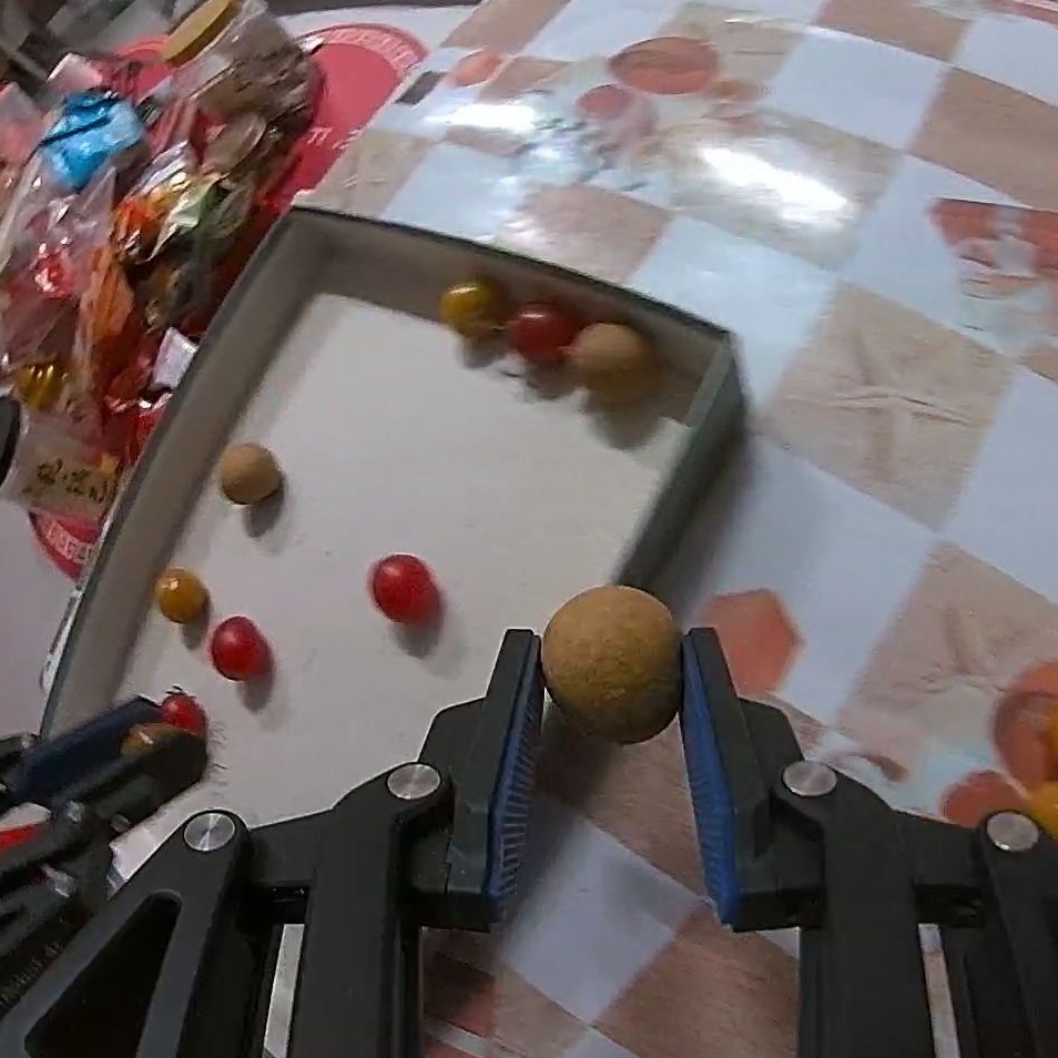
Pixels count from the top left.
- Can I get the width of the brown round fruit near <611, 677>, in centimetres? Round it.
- 2 cm.
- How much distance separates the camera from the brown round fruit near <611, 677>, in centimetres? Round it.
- 11 cm.
